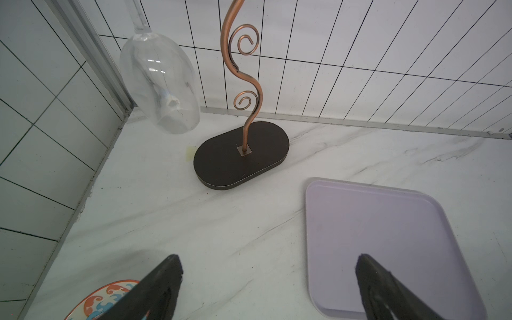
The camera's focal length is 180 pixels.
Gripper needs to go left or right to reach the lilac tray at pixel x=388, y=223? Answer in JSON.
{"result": "right"}

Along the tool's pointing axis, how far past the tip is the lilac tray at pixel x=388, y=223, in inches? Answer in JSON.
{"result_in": 8.1}

